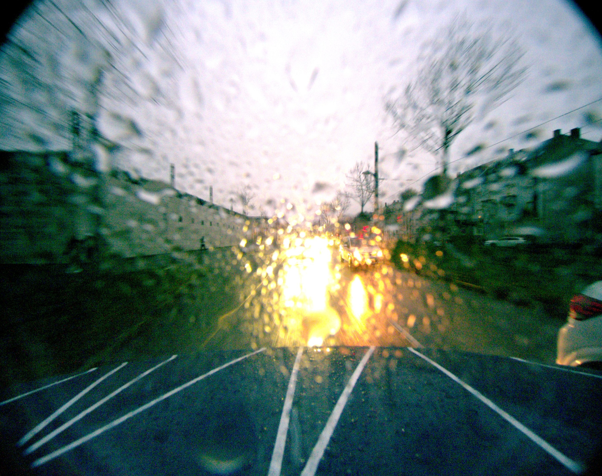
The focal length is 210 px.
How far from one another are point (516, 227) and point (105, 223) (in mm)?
55737

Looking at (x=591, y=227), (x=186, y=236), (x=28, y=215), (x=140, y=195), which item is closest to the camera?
(x=28, y=215)

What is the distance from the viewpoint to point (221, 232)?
105 ft

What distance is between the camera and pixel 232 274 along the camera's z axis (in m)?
9.74

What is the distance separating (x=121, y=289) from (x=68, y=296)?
43.8 inches

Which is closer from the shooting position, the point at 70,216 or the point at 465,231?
the point at 70,216

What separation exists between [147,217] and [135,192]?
2.11 metres

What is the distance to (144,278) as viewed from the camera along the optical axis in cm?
828

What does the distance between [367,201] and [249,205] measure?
12.6 metres

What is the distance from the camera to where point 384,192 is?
787 inches

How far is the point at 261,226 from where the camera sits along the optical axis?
195 feet

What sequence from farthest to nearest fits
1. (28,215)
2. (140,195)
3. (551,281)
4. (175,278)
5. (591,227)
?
1. (591,227)
2. (140,195)
3. (28,215)
4. (175,278)
5. (551,281)

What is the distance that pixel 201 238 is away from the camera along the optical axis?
2575 centimetres

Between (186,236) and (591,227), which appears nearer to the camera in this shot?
(186,236)

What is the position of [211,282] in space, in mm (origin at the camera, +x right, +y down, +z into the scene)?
(-3442, 1592, 7974)

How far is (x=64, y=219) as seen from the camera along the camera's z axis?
11585 mm

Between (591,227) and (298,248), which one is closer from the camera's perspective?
(298,248)

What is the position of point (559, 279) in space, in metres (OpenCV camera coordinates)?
(2.18, 0.33, 1.79)

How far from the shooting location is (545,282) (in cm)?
182

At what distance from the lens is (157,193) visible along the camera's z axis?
706 inches

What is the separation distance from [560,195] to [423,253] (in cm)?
3422

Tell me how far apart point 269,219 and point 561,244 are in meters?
35.6

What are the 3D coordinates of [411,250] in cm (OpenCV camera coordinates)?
(1104, 108, 2141)
